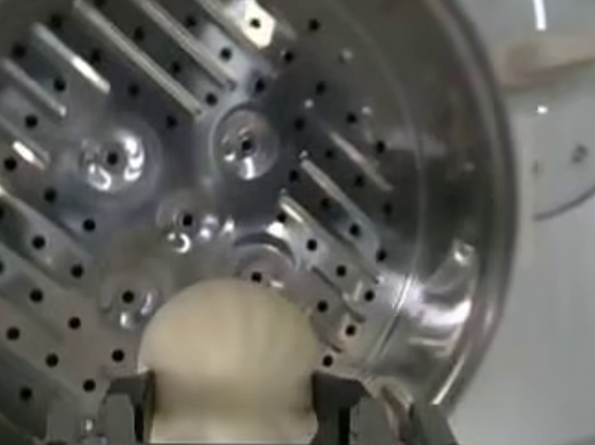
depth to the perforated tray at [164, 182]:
31.4 cm
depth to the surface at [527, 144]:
58.0 cm
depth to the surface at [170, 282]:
31.9 cm
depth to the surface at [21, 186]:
28.7 cm
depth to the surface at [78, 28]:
28.6 cm
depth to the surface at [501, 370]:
59.3 cm
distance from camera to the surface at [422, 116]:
35.3 cm
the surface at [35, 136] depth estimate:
28.8 cm
